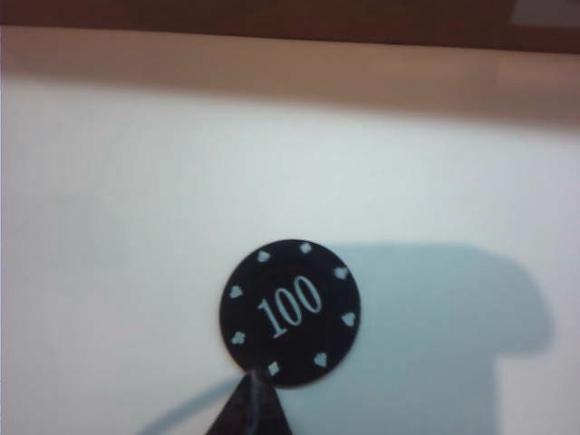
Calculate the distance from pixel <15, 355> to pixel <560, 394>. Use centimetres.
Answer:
14.8 cm
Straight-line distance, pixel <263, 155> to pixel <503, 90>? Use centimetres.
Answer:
7.5 cm
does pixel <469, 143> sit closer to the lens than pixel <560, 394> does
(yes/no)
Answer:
no
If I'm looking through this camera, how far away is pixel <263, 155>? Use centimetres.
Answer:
13.3 cm
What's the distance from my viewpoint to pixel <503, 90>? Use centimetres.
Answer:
12.4 cm
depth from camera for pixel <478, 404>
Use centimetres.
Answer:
9.6 cm
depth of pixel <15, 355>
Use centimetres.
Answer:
12.5 cm
